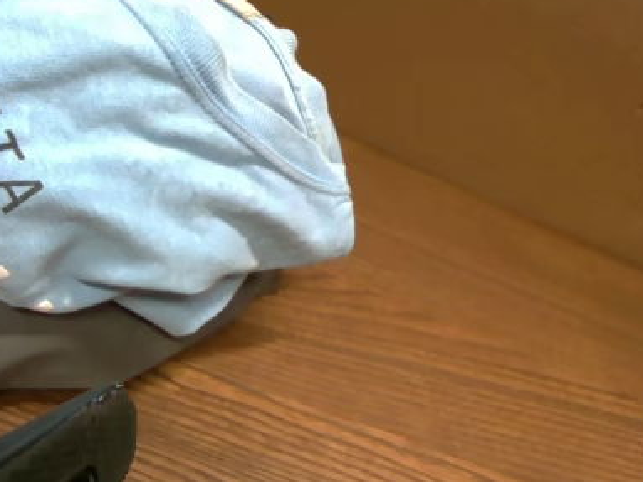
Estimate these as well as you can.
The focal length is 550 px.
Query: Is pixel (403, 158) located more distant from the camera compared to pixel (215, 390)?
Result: Yes
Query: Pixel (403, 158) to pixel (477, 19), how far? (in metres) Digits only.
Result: 0.170
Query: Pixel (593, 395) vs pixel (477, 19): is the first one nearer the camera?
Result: Yes
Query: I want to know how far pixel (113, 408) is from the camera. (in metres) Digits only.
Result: 0.096
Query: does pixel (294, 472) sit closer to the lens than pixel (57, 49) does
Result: No
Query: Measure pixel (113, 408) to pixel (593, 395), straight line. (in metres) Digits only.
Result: 0.403
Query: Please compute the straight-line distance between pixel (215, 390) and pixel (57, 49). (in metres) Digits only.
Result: 0.175
